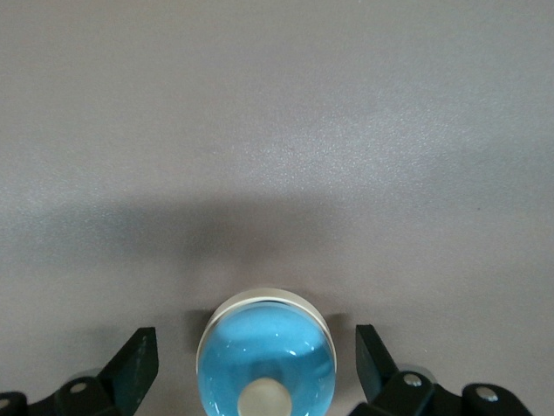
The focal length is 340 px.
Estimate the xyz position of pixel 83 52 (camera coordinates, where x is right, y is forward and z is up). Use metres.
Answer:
(-0.090, 0.156, 0.073)

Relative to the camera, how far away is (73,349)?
0.163m

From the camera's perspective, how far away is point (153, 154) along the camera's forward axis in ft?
0.519

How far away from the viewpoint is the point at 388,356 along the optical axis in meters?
0.121

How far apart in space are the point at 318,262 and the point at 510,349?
0.335ft

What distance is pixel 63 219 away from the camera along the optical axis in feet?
0.526

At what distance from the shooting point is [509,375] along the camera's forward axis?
16.1 centimetres

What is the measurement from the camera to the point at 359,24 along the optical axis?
15.4 centimetres

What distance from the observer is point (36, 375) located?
0.164 m

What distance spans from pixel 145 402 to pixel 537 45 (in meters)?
0.250

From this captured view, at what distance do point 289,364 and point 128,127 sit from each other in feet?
0.415

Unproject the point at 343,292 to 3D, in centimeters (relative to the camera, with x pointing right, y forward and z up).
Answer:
(3.2, 16.0, -4.0)

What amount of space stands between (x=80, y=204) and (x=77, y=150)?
0.083 feet

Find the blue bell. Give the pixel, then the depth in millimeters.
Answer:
(263,363), 129 millimeters

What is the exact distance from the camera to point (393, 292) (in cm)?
16.0
